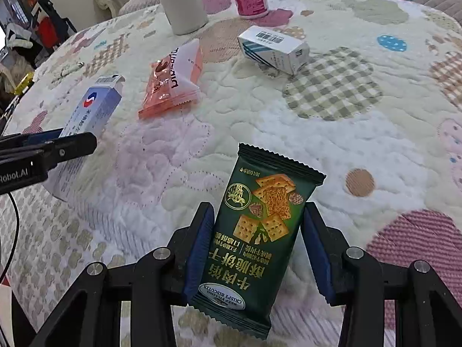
Prompt: Please tell me the depth of the pink label @ column 251, row 4 as seen from the camera. (in inches) Roughly is fine.
Response: 12 inches.

Prompt: how far away is the green biscuit packet @ column 263, row 229 from the camera in this shot
(in inches) Roughly is fine.
Response: 4 inches.

